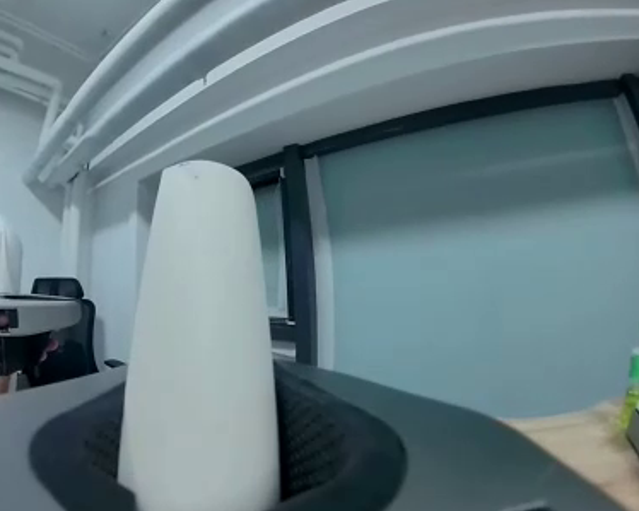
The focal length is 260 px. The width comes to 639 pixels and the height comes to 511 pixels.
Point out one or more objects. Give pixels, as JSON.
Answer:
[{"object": "white block", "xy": [199, 356]}]

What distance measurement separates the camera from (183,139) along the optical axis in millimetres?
1124

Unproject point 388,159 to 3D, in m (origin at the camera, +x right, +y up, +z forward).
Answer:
(0.322, 0.414, 1.148)

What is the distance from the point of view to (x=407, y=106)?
0.994 metres

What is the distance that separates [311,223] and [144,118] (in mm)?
1072

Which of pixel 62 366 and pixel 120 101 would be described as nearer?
pixel 120 101

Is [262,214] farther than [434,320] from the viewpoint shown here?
Yes

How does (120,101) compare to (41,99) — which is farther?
(41,99)

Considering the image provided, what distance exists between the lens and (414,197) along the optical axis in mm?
1118

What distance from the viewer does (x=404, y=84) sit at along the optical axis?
0.846 meters

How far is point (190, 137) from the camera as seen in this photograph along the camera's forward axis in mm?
1103

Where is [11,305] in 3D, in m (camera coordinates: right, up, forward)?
(-0.267, -0.057, 0.124)

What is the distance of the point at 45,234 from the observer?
123.6 centimetres

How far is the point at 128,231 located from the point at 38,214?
1.003 m

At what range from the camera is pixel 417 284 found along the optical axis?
43.77 inches

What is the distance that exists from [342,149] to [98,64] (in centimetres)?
229.2

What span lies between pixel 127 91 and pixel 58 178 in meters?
1.127

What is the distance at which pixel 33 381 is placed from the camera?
2.599 feet
